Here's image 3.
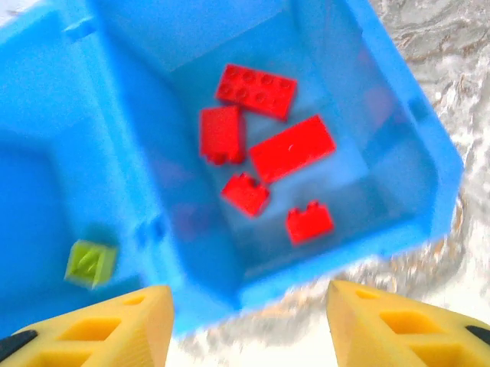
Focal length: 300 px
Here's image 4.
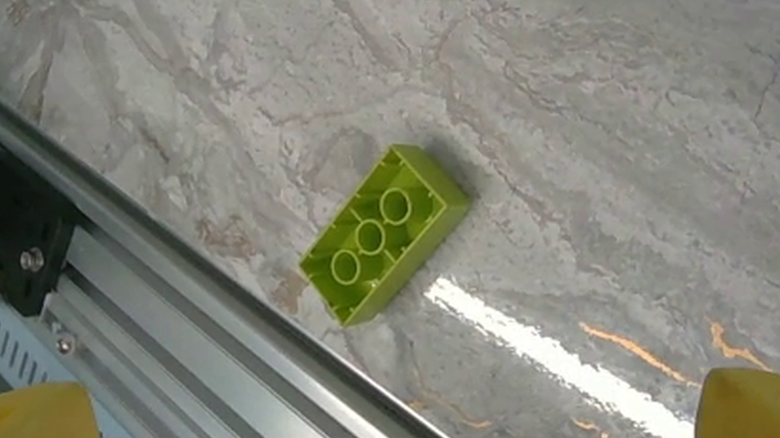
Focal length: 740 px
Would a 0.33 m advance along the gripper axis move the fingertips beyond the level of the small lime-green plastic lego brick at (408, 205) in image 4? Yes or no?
yes
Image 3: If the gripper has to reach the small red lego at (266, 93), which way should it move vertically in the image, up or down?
up
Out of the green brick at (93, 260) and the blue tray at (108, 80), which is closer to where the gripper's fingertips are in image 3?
the blue tray
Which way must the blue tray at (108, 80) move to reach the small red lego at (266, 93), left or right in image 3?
right
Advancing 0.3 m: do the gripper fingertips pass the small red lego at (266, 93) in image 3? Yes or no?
yes
